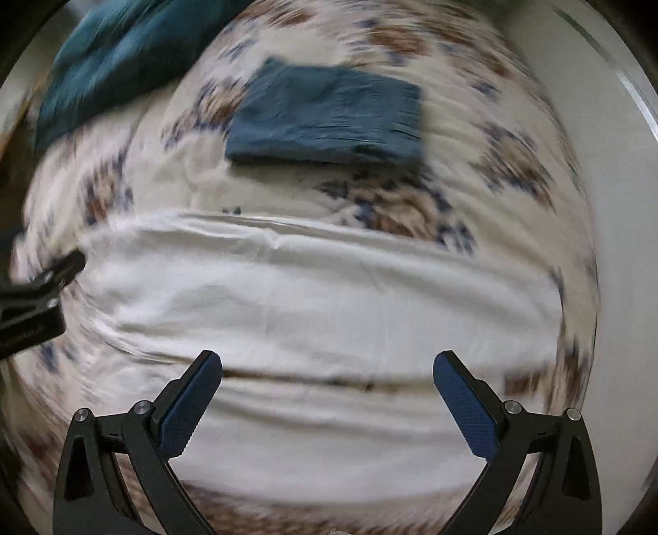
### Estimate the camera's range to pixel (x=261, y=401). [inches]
~11.1 in

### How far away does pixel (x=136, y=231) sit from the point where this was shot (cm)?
~31.2 cm

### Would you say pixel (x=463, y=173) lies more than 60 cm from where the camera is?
No

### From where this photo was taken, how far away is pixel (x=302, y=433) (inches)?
~10.9 in

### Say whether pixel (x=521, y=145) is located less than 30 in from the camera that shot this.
Yes

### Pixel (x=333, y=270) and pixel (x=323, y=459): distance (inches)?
~9.9 in

